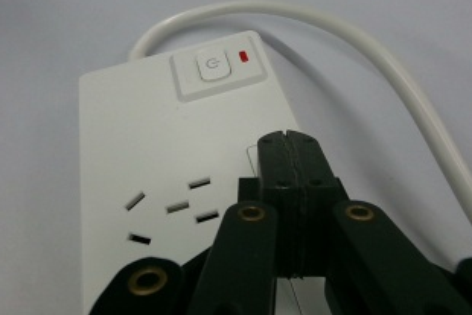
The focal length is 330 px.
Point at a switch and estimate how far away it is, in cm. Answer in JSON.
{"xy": [213, 66], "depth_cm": 14.0}
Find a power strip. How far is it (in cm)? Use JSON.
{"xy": [178, 108], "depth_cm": 13.4}
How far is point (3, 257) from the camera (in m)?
0.132
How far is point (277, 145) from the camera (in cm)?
9.6
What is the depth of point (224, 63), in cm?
14.1
